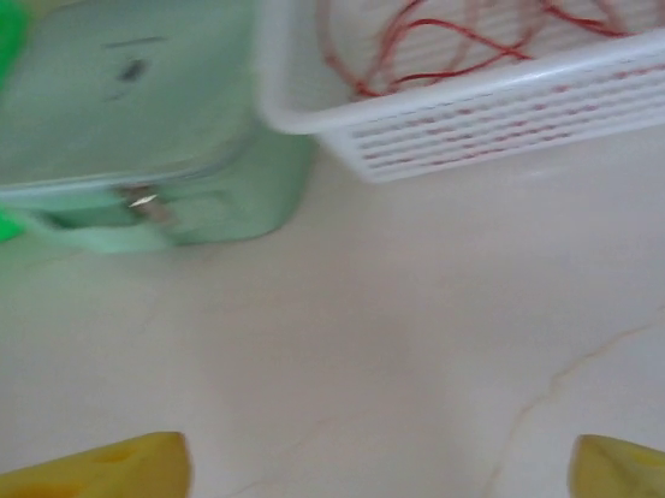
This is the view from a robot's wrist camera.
[request] Left of the end effector or right of it, where's the white basket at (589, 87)?
[reply] right
[request] How much does the wrist need to advance for the fingertips to be even with the white basket? Answer in centimetres. Number only.
[reply] 20.7
